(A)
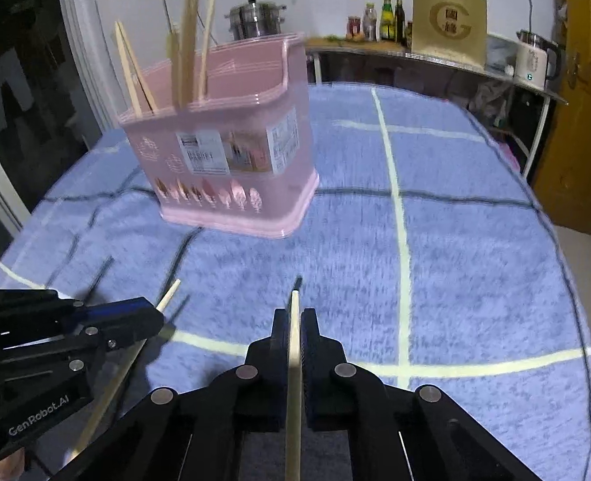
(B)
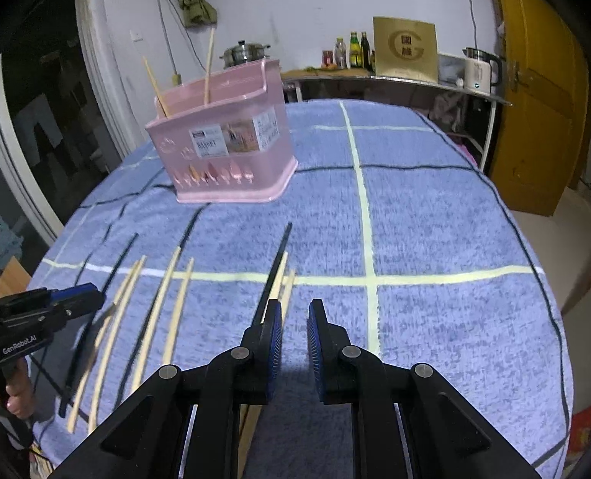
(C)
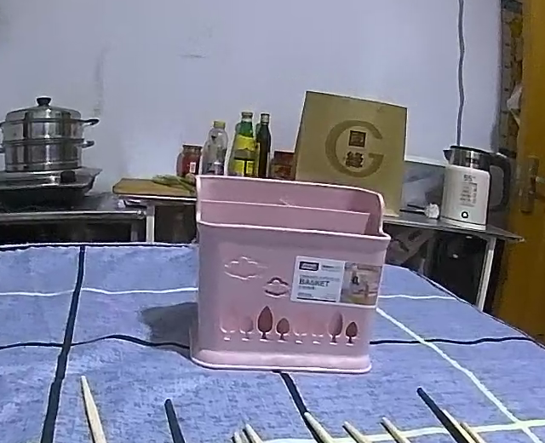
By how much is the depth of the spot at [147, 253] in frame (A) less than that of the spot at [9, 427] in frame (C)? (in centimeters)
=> 4.4 centimetres
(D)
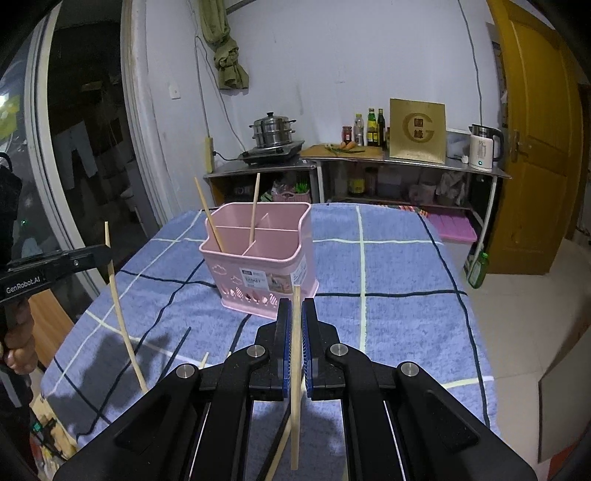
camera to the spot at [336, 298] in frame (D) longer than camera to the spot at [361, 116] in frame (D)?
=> no
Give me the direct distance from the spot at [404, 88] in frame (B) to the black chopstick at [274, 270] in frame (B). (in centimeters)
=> 146.6 centimetres
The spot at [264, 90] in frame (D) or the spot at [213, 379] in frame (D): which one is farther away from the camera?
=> the spot at [264, 90] in frame (D)
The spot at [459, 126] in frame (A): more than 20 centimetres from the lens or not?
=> yes
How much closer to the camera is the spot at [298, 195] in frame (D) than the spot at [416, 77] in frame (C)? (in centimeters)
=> 60.3 centimetres
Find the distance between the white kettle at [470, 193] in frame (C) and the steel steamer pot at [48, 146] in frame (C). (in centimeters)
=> 119.4 centimetres
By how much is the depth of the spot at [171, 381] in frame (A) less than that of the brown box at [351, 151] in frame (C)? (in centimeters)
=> 126.0 centimetres
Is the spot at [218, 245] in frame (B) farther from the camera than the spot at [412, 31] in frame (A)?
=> no
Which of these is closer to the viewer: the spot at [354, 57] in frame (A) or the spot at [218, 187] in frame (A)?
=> the spot at [218, 187] in frame (A)
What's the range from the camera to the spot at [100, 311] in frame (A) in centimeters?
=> 12.0 centimetres
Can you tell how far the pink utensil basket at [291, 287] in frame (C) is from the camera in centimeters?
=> 38.9 centimetres
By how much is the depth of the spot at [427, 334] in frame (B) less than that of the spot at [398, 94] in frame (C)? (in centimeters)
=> 175.6 centimetres
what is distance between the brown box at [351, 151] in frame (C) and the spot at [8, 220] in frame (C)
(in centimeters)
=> 89.8 centimetres
